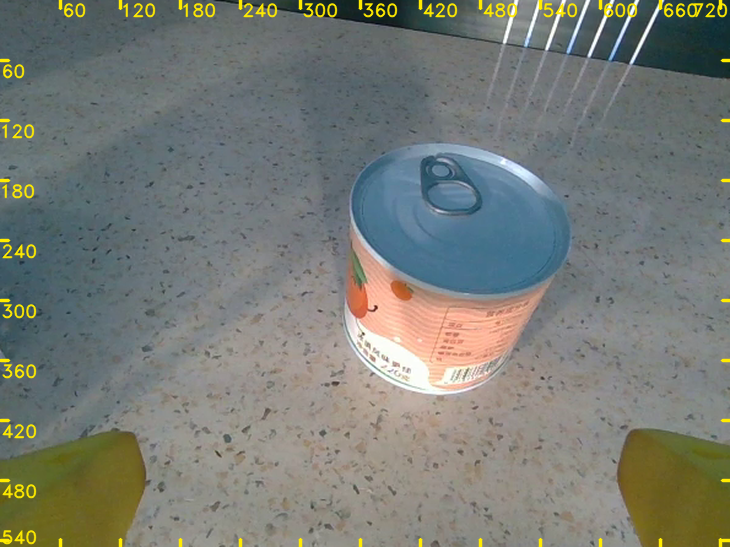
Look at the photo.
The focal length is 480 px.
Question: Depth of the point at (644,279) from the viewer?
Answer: 23.6 cm

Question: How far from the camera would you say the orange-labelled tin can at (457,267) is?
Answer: 14.7 cm

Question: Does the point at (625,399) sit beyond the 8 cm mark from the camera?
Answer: yes

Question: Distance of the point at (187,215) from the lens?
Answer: 23.8 cm

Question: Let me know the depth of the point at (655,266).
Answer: 24.3 cm

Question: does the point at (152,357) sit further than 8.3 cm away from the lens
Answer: yes

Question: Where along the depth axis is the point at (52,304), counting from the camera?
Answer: 19.6 cm

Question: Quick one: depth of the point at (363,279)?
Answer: 16.1 cm

